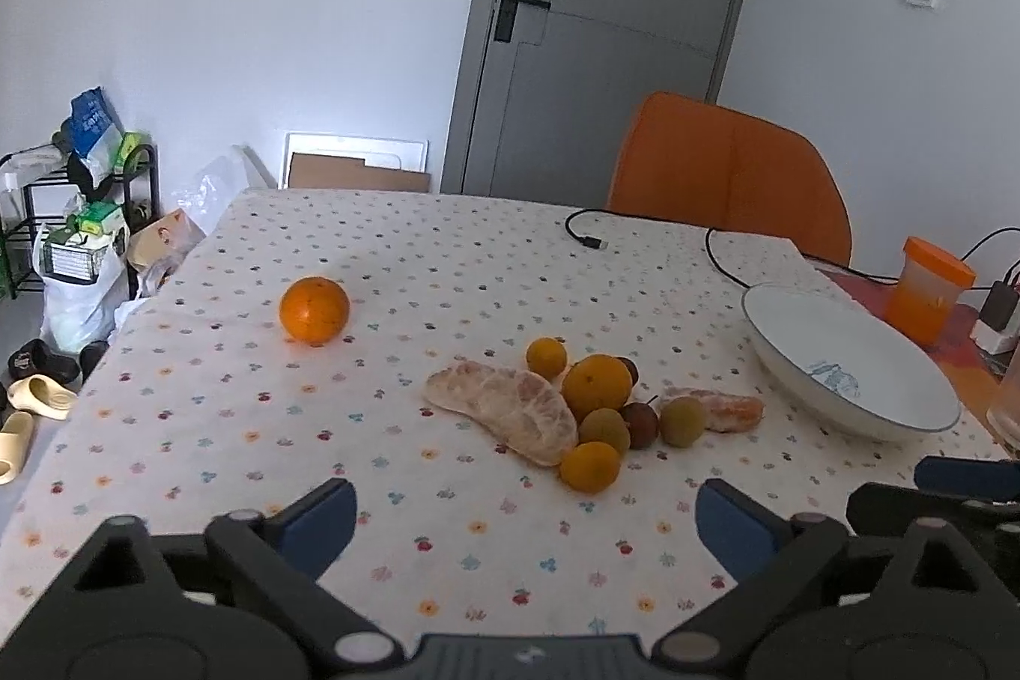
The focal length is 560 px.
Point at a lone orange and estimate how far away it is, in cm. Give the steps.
Position in the image: (315, 311)
Edges: (314, 275), (314, 347)
Apparent span = 347 - 275 = 72 px
True span ≈ 4.3 cm
Distance from the camera = focal length × true span / apparent span = 560 × 4.3 / 72 = 33.4 cm
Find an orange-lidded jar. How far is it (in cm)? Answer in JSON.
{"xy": [933, 287], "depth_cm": 52.3}
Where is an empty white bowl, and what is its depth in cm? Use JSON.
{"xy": [844, 368], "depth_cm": 42.7}
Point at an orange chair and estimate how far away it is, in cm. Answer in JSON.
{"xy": [730, 181], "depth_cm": 88.0}
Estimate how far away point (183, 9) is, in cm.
123.3
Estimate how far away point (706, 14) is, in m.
1.574
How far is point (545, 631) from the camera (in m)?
0.196
